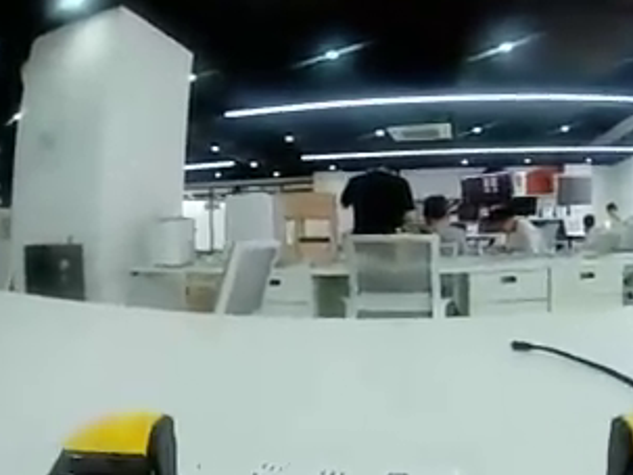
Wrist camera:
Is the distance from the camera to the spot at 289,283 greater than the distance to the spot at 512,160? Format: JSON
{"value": false}
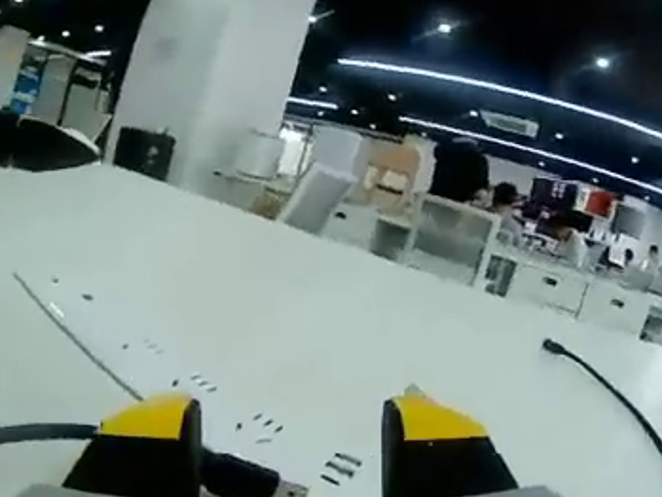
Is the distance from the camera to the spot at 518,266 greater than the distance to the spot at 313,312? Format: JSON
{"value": true}
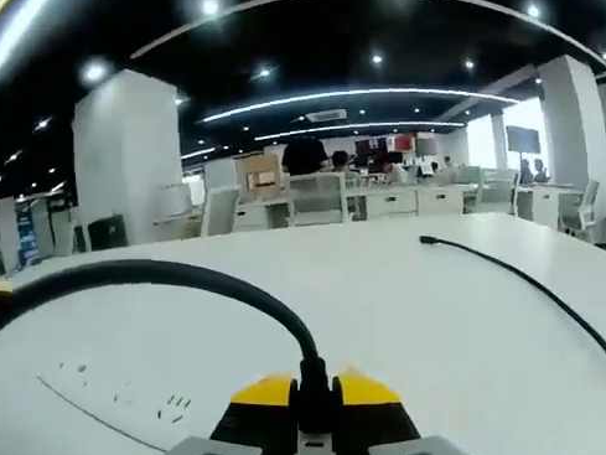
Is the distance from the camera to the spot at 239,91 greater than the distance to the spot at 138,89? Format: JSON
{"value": true}
